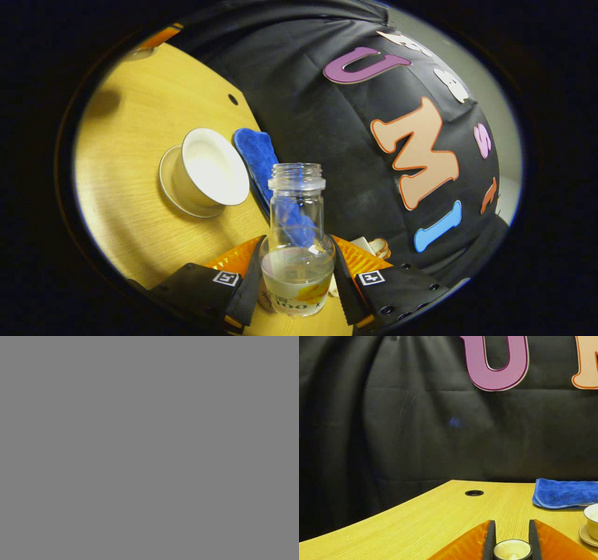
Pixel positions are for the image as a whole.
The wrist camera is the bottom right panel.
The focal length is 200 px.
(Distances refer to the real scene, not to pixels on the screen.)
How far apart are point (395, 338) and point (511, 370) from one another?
1.623 ft

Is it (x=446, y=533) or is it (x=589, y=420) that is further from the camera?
(x=589, y=420)

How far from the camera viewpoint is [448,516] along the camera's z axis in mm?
380

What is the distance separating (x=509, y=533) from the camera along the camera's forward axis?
280 millimetres

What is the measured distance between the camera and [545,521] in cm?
30.3

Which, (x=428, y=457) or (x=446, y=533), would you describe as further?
(x=428, y=457)

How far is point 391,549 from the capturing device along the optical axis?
246 mm

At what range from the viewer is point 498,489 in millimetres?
573

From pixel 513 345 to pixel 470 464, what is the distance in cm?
47.2

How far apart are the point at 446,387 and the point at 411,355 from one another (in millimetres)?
217

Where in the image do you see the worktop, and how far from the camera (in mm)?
(417,523), 343 mm

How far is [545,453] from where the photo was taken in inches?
21.88

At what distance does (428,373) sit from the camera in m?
0.678

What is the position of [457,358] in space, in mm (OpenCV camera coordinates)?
(11, -369, 644)

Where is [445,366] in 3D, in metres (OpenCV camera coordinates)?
(-0.030, -0.333, 0.659)

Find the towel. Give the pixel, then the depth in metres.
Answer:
[591,491], 0.331 metres

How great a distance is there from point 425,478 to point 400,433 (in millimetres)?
207

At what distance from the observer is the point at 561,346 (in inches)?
17.43

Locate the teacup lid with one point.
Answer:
[512,552]

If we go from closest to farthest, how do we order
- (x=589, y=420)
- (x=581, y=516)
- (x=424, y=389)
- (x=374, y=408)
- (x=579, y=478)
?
(x=581, y=516) < (x=589, y=420) < (x=579, y=478) < (x=374, y=408) < (x=424, y=389)
